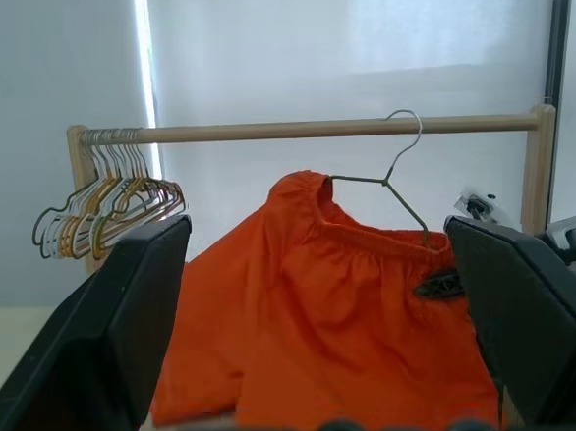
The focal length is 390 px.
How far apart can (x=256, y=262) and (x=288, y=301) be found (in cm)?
6.0

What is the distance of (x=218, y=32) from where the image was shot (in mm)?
1041

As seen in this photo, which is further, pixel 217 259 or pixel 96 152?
pixel 96 152

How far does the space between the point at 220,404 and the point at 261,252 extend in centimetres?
17.2

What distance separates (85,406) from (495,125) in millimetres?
680

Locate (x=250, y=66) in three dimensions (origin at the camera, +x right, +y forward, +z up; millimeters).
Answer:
(-107, 1066, 421)

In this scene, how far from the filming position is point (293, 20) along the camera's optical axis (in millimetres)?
1004

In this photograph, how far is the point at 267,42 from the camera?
1035 millimetres

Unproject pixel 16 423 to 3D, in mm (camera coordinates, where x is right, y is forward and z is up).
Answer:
(-36, 51, -28)

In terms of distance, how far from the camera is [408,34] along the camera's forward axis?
974 millimetres

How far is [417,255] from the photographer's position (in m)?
0.433

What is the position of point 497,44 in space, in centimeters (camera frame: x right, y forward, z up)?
(51.5, 93.4, 42.2)

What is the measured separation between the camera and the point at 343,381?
1.360ft

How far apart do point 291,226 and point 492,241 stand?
39.5cm

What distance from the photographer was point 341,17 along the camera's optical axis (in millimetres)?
985

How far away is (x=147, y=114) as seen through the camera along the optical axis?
118.7 centimetres

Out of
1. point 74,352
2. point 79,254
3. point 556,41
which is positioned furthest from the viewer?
point 556,41

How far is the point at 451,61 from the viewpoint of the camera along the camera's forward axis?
974mm

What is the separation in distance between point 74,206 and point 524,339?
71.8cm

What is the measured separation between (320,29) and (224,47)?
269mm

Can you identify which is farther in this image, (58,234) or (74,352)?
(58,234)

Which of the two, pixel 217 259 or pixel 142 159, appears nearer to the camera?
pixel 217 259

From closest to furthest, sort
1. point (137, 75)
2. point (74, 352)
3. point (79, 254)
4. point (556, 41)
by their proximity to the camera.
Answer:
point (74, 352), point (79, 254), point (556, 41), point (137, 75)
